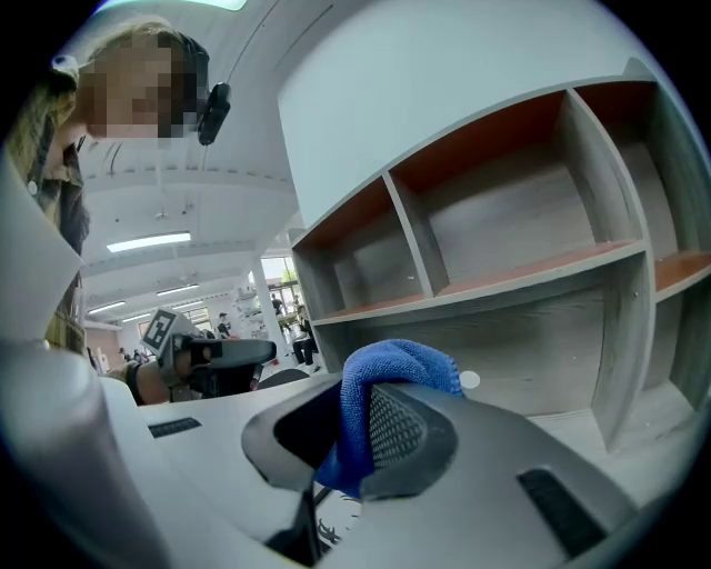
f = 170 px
Between pixel x=244, y=239 and pixel x=328, y=198, the one closer to the camera is pixel x=328, y=198.
Pixel x=381, y=335 is at a depth of 452 mm.
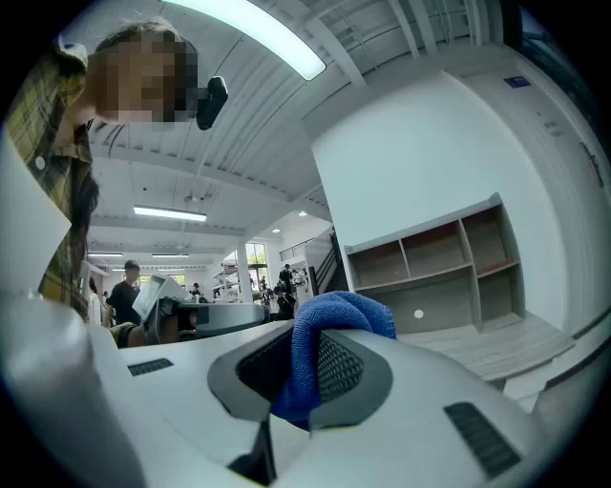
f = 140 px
Between pixel x=345, y=203 and pixel x=376, y=236, the one closer to the camera is pixel x=376, y=236.
Pixel x=294, y=238 is at a depth of 4410 mm.
